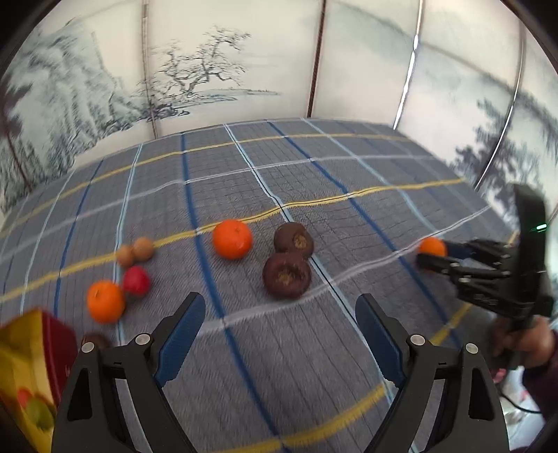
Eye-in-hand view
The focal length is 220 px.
1. How much distance separates the camera from the point at <210, 250>? Give it in cm.
21.3 centimeters.
2. Estimate how far from the lens the point at <212, 305> is. Give it in cm.
17.4 centimeters.
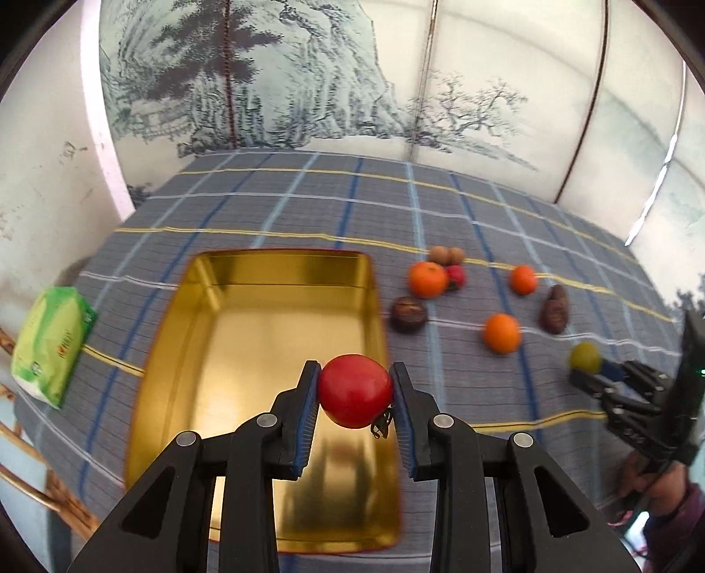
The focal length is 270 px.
3. How much distance separates the camera from the point at <207, 385>? Give it in cm.
20.0 centimeters.
4. Estimate how far from the lens the point at <445, 90> is. Give it in cm.
50.3 centimeters.
